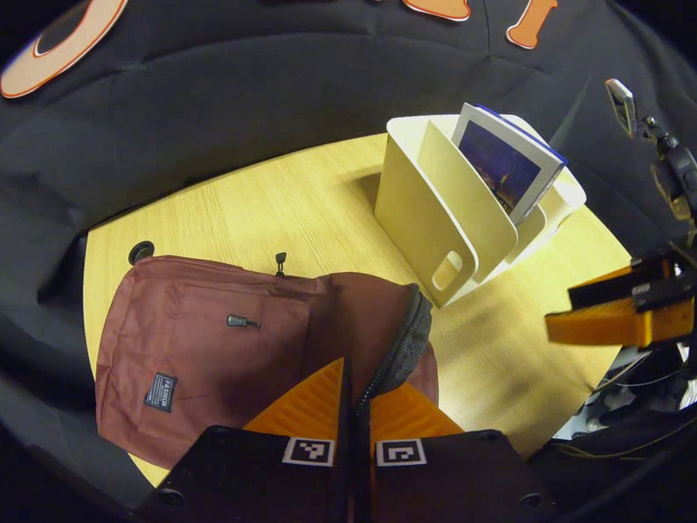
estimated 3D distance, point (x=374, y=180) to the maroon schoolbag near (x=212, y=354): 18 inches.
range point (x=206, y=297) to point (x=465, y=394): 15 inches.
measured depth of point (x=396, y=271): 17 inches.
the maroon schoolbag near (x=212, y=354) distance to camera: 10 inches.
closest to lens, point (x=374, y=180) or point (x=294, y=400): Point (x=294, y=400).
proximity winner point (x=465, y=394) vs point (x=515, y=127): Point (x=515, y=127).
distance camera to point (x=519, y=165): 12 inches.
